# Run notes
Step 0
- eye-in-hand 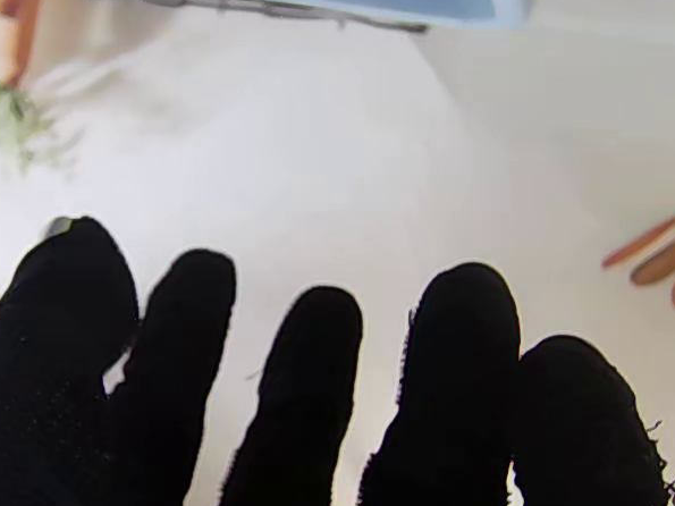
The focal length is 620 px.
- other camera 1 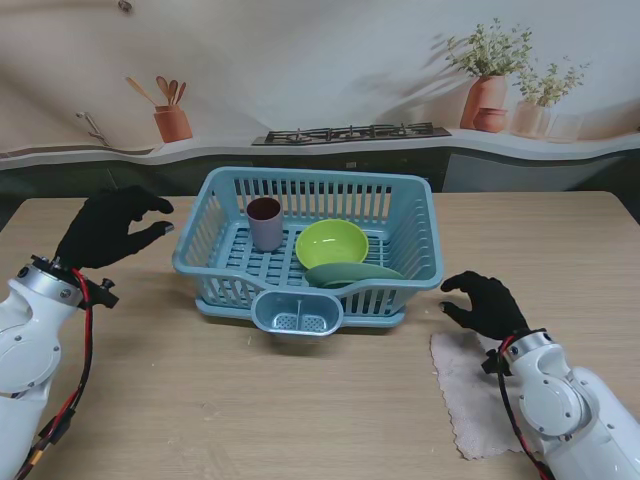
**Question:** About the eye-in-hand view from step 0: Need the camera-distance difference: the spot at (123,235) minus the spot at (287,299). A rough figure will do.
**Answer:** 9 cm

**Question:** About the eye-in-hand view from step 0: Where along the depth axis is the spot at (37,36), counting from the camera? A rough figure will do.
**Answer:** 71 cm

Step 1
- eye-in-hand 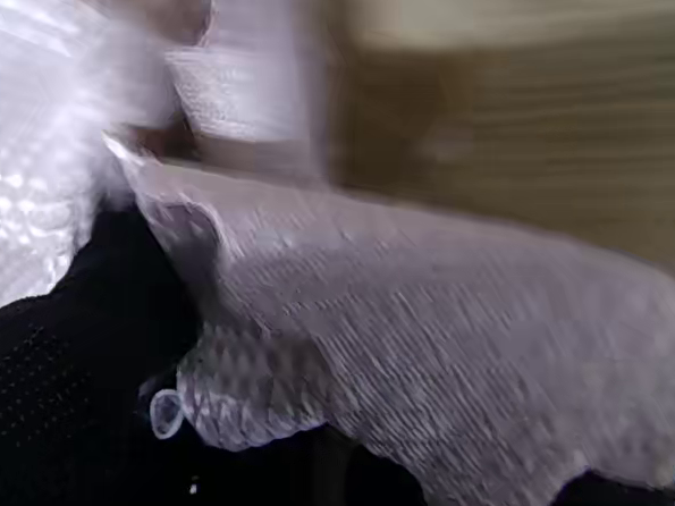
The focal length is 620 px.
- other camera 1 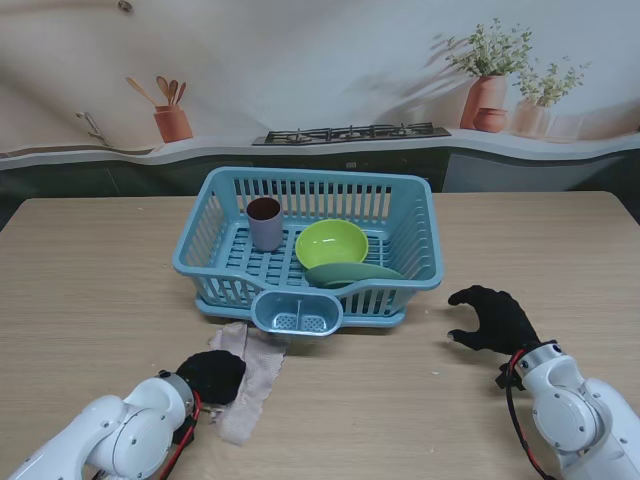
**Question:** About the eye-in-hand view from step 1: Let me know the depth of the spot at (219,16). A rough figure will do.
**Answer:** 8 cm

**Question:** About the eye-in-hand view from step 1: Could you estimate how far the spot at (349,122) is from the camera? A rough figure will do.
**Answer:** 9 cm

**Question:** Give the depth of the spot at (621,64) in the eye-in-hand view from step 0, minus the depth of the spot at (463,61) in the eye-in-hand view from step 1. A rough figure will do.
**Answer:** 39 cm

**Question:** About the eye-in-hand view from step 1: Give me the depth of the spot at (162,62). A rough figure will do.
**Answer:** 8 cm

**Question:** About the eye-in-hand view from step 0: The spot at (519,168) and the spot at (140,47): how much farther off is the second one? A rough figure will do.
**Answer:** 15 cm

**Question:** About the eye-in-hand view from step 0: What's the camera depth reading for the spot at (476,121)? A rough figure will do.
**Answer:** 50 cm

